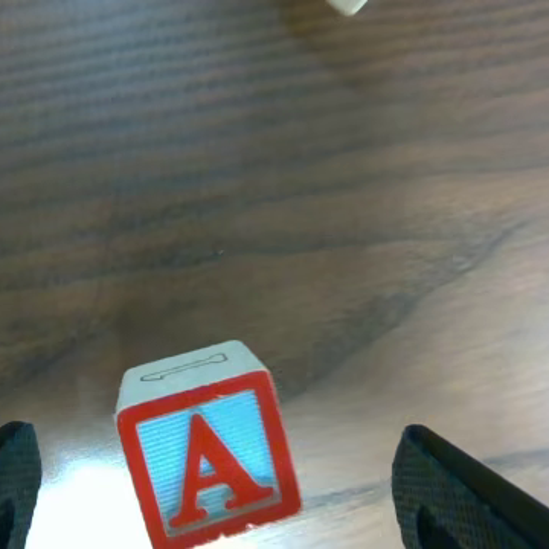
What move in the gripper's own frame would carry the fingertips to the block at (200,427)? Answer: To bring the fingertips to the block at (200,427), the gripper must move 0.1 cm left, 1.0 cm up and 0.5 cm back.
